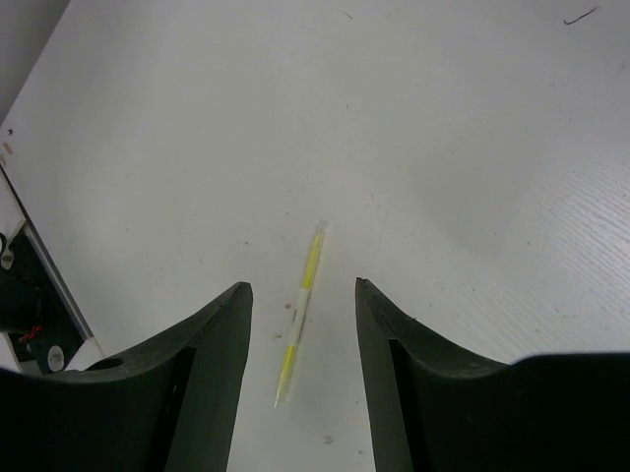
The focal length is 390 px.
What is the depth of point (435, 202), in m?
0.282
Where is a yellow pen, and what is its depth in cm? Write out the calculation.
Pixel: (316, 245)
Edges: (277, 405), (321, 221)
Size in the image = √((321 - 277)² + (405 - 221)²) = 189 px
True size ≈ 15.8 cm
Distance from the camera = focal length × true size / size in the image = 390 × 15.8 / 189 = 32.6 cm
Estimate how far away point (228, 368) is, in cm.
11.0
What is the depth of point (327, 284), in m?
0.314
